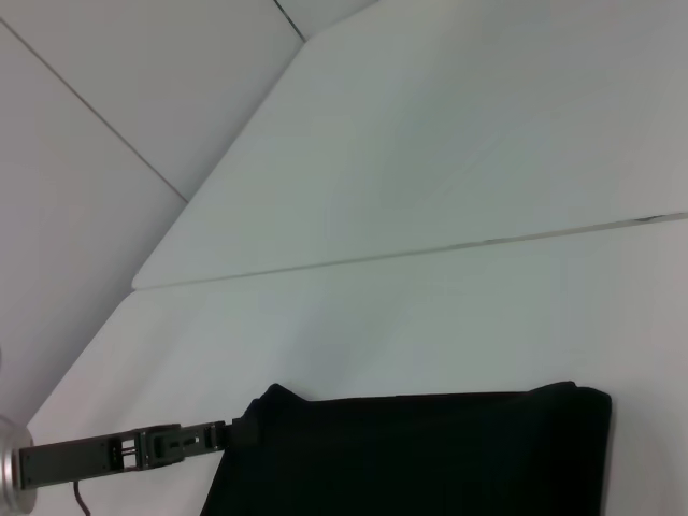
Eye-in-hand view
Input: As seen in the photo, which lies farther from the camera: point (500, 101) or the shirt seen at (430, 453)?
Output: Point (500, 101)
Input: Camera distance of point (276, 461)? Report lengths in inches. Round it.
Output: 18 inches
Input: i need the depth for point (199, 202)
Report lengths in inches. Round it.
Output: 37 inches
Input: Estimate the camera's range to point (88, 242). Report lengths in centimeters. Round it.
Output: 90 centimeters
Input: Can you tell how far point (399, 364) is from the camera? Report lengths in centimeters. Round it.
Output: 45 centimeters
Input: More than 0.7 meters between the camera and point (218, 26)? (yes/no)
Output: Yes
